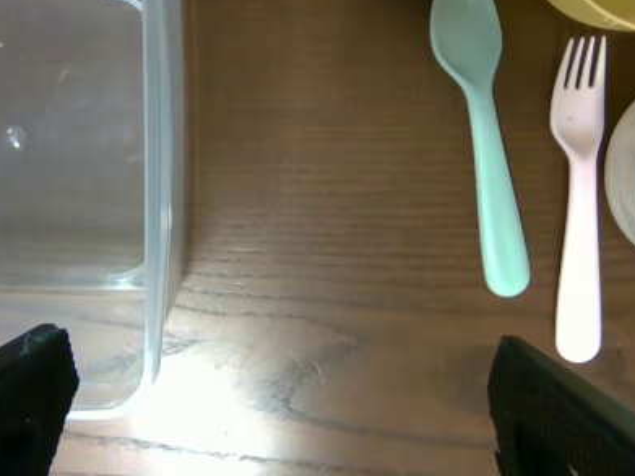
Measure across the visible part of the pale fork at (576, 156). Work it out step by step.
True span ~ 16.2 cm
Opposite edges: (573, 361), (579, 36)
Apparent span = sqrt((579 - 573)**2 + (361 - 36)**2) = 325 px
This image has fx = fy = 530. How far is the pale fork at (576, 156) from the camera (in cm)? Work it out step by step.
Distance = focal length * true span / apparent span = 530 * 16.2 / 325 = 26.4 cm
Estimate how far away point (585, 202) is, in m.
0.259
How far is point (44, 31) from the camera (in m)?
0.262
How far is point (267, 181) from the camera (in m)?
0.266
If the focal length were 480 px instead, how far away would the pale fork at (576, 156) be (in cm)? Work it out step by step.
Distance = focal length * true span / apparent span = 480 * 16.2 / 325 = 23.9 cm
